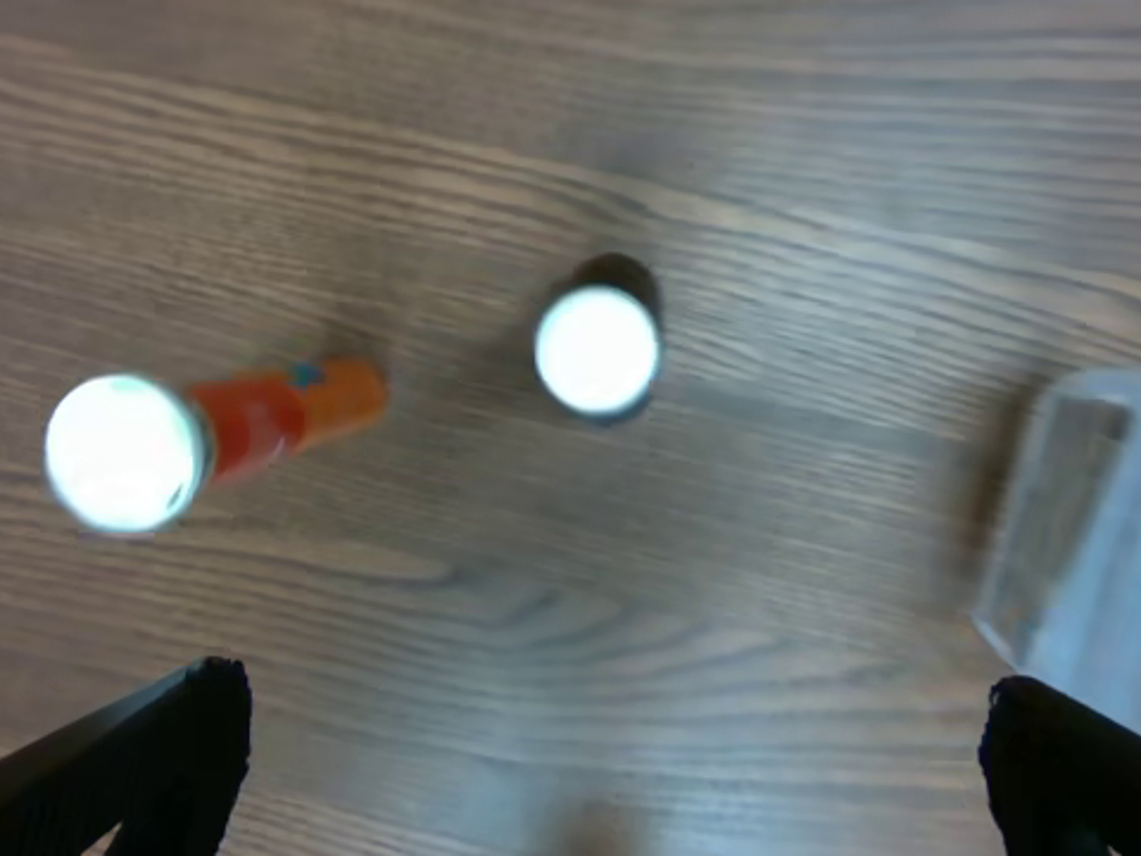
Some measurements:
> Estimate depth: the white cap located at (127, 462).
Roughly 16.8 cm.
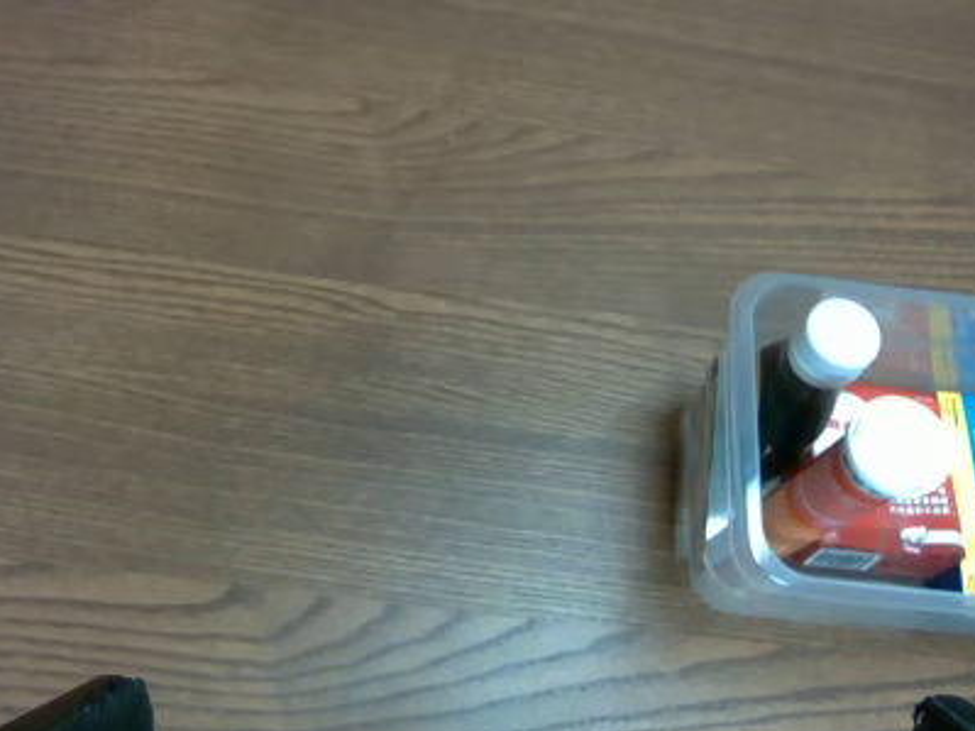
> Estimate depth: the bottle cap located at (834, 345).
Roughly 29.7 cm.
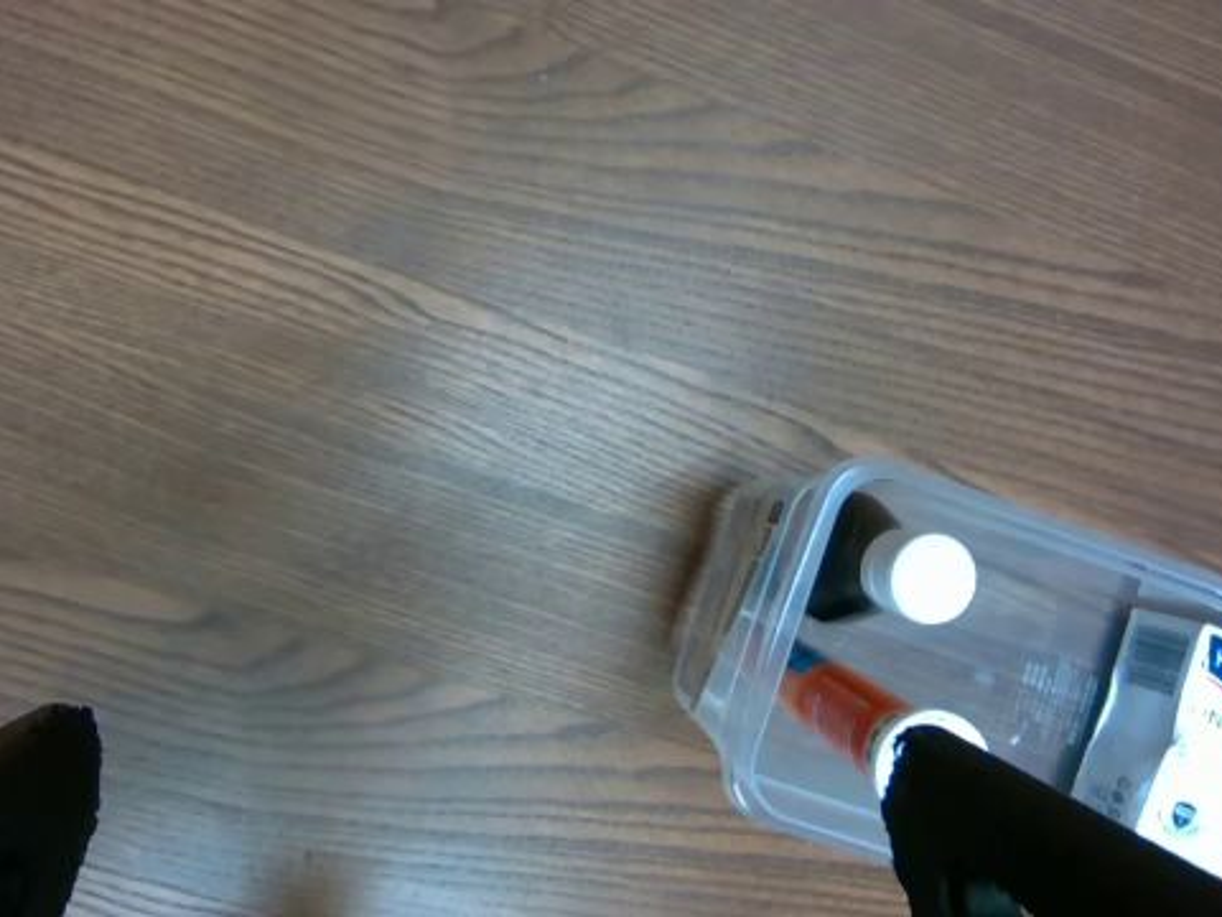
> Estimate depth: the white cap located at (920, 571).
Roughly 26.6 cm.
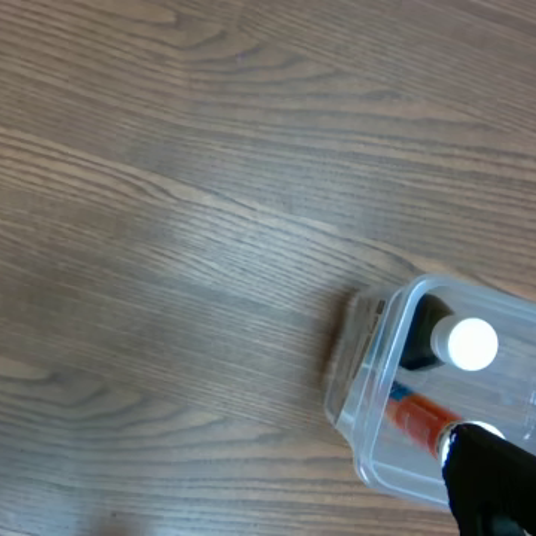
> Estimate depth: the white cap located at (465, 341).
Roughly 26.7 cm.
